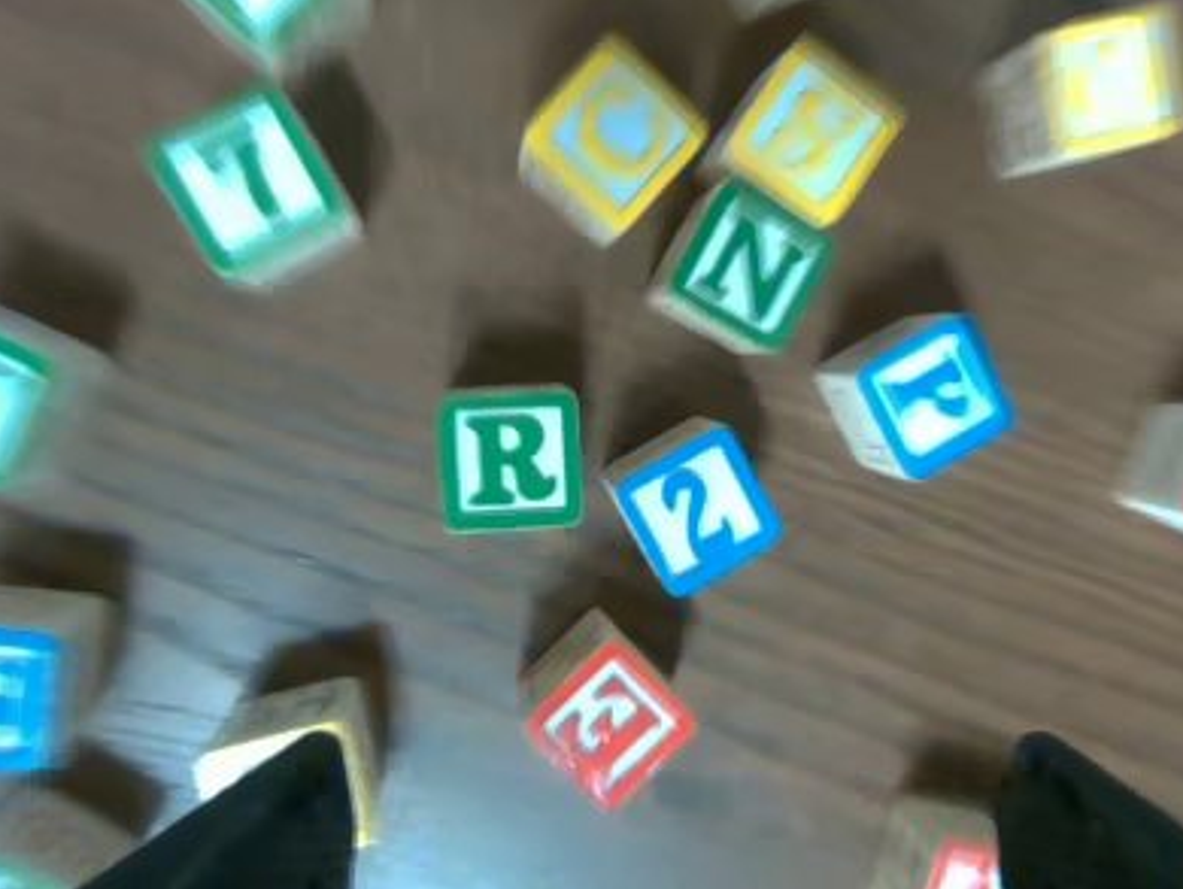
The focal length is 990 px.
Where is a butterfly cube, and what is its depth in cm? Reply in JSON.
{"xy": [611, 720], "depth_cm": 22.4}
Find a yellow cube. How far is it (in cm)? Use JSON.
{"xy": [805, 141], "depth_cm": 22.0}
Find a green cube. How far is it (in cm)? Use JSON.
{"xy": [511, 426], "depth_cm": 21.4}
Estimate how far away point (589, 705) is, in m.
0.223
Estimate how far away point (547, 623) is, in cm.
25.0
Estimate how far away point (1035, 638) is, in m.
0.275
